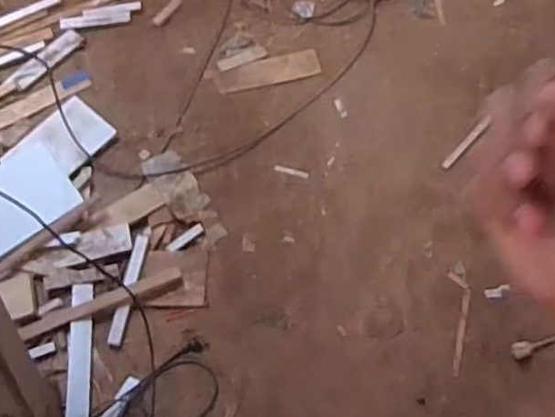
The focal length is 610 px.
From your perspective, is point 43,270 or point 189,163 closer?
point 43,270

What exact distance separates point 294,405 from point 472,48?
1.236m

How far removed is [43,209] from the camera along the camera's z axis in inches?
65.98

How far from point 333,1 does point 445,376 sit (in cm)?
125.2

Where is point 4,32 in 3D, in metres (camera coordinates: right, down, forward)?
(-0.901, -0.580, 2.049)

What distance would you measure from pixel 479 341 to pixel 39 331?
3.612 feet

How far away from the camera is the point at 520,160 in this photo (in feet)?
1.022

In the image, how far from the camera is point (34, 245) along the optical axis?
63.21 inches

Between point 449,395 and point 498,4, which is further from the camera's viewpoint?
point 498,4

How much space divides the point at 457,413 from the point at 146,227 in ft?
3.030

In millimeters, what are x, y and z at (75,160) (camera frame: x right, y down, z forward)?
(-575, -137, 1759)

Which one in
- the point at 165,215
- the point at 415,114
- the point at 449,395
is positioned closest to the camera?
the point at 449,395

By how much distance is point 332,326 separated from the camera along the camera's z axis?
153.9 cm

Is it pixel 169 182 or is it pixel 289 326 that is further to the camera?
pixel 169 182

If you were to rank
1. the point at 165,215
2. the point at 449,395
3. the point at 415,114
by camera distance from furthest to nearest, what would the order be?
the point at 415,114 > the point at 165,215 > the point at 449,395

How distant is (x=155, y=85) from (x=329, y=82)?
0.539m

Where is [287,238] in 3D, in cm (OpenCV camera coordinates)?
(2.7, 8.2, 166.8)

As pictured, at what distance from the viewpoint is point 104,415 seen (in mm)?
1421

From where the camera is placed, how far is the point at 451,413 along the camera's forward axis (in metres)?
1.442

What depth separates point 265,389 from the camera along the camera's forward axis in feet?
4.849

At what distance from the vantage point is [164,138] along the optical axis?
5.949 ft

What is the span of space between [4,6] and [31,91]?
0.387 meters

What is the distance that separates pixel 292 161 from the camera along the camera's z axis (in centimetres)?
178.3
